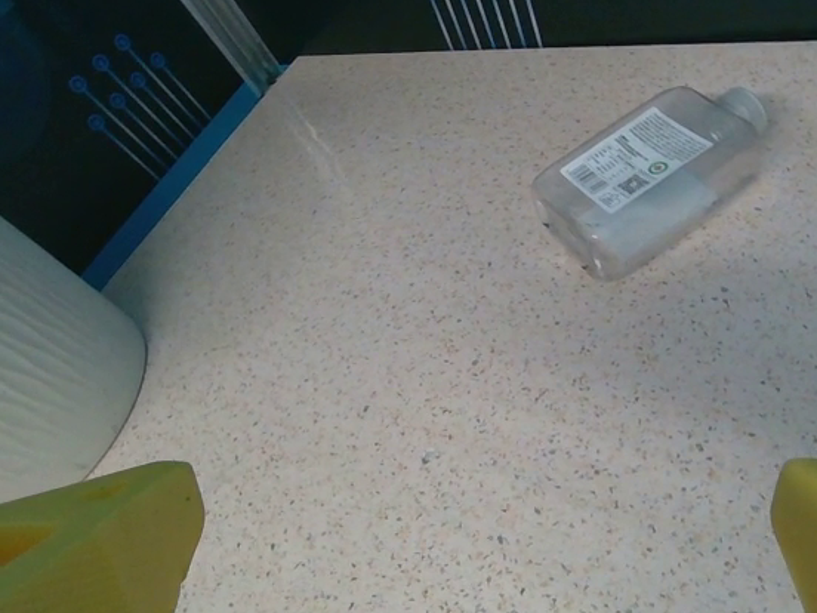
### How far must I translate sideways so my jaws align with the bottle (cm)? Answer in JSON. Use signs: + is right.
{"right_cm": 9.0}

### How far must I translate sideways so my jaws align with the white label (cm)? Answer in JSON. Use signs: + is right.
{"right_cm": 10.4}

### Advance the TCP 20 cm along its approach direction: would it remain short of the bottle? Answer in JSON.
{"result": true}

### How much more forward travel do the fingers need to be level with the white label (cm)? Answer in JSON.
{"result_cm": 32.0}

